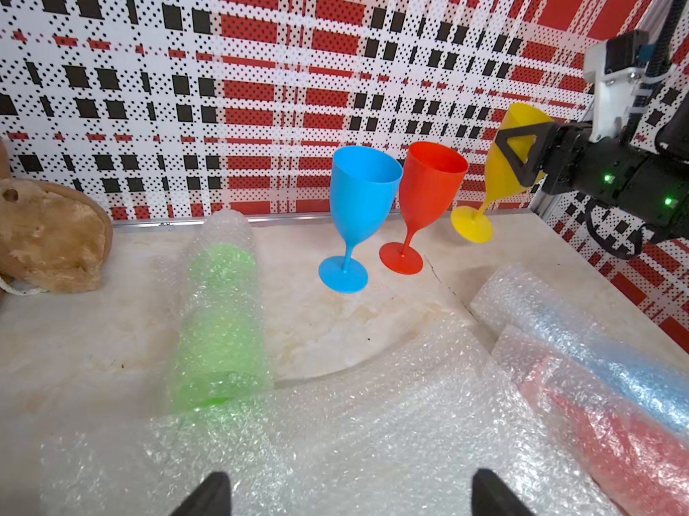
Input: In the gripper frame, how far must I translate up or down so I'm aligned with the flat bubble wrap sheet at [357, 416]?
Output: 18.0 cm down.
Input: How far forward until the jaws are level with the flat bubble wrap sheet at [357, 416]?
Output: Roughly 20.3 cm.
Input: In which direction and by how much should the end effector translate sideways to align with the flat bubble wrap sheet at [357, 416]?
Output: 0.9 cm to the right.
